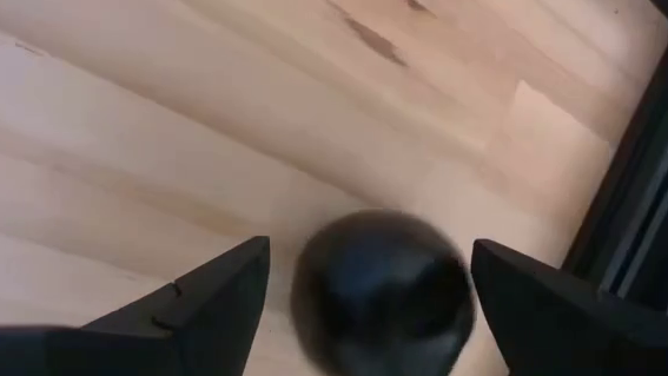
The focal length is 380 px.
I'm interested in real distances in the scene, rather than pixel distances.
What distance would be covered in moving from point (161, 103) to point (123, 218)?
0.037 metres

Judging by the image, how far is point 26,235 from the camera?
0.111 meters

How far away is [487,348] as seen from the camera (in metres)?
0.180

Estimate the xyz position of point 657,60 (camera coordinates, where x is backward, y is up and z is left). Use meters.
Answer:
(-0.181, 0.062, -0.158)

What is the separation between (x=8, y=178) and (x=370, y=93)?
11.1 centimetres

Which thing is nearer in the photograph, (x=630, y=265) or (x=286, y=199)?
(x=286, y=199)

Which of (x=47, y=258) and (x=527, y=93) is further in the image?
(x=527, y=93)

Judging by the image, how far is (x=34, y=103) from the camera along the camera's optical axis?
0.345 feet

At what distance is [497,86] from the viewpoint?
0.154 meters

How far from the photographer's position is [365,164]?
141 millimetres

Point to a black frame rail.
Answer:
[663, 173]

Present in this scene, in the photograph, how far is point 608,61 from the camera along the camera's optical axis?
0.563 feet

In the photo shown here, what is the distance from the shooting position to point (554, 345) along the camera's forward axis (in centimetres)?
7.2

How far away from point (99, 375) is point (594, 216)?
208 millimetres

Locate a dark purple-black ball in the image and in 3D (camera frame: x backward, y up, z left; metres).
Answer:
(379, 302), at (-0.104, -0.031, -0.013)

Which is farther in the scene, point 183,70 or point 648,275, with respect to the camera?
point 648,275

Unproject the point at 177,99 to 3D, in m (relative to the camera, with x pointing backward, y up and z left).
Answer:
(-0.117, 0.027, 0.047)

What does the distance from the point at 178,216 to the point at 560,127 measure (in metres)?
0.163

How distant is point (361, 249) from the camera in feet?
0.367
